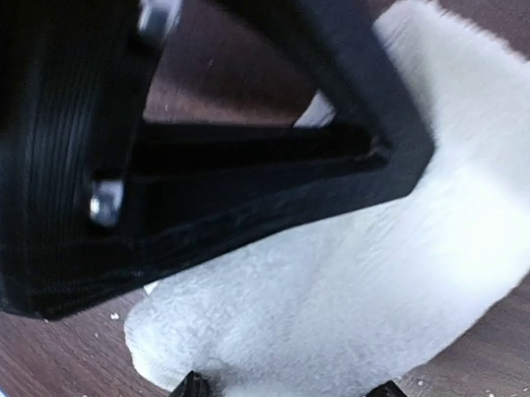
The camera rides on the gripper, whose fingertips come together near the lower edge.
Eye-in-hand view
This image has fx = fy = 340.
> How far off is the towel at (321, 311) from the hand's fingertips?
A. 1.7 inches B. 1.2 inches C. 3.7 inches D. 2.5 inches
B.
